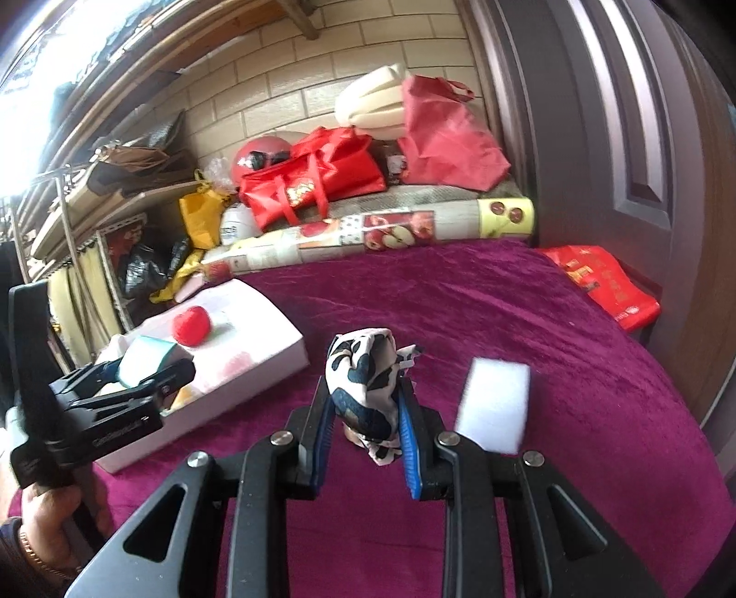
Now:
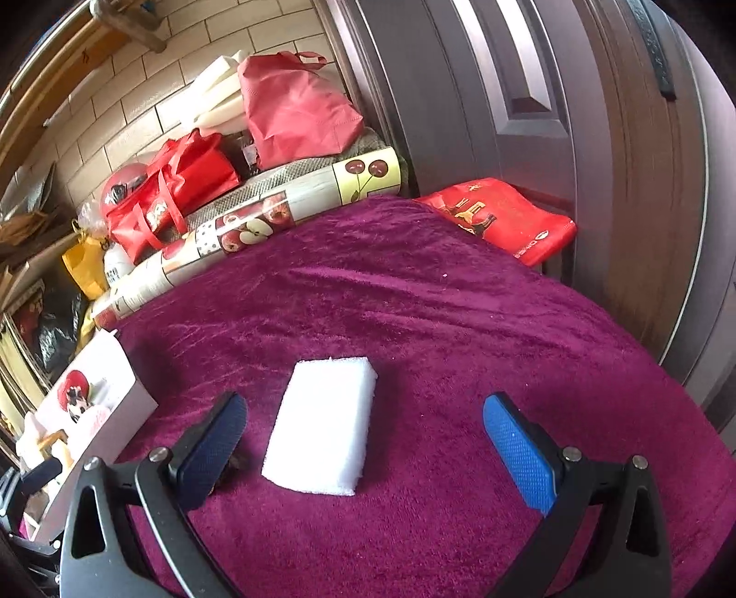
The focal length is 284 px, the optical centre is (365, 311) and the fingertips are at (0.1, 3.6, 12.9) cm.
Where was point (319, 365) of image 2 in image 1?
[495, 364]
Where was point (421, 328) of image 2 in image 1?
[557, 356]
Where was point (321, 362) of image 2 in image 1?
[495, 361]
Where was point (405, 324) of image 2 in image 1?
[546, 351]
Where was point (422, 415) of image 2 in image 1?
[557, 411]
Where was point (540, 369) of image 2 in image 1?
[628, 399]
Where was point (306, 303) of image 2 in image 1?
[464, 315]
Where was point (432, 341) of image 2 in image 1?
[564, 366]
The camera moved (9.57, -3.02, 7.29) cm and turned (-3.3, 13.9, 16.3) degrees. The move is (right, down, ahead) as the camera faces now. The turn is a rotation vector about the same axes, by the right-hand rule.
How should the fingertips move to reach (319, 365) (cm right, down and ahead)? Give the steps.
Match in image 1: (495, 364)
Lens distortion: too large to triangulate
Depth by eye ≈ 18.9 cm
Right of the camera = (x - centre x) × depth / focal length = (319 - 365) × 18.9 / 284 = -3.1 cm
Down from the camera = (y - centre y) × depth / focal length = (365 - 311) × 18.9 / 284 = 3.6 cm
Offset = (right, down, depth) - fingertips = (-3.1, 3.6, 18.9) - (0.1, 3.6, 12.9) = (-3.2, 0.0, 6.0) cm
Would the fingertips close on that exact spot? no
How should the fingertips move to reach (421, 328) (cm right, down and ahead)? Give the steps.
Match in image 1: (557, 356)
Lens distortion: too large to triangulate
Depth by eye ≈ 21.2 cm
Right of the camera = (x - centre x) × depth / focal length = (421 - 365) × 21.2 / 284 = 4.2 cm
Down from the camera = (y - centre y) × depth / focal length = (328 - 311) × 21.2 / 284 = 1.3 cm
Offset = (right, down, depth) - fingertips = (4.2, 1.3, 21.2) - (0.1, 3.6, 12.9) = (4.1, -2.3, 8.3) cm
Would the fingertips close on that exact spot? no
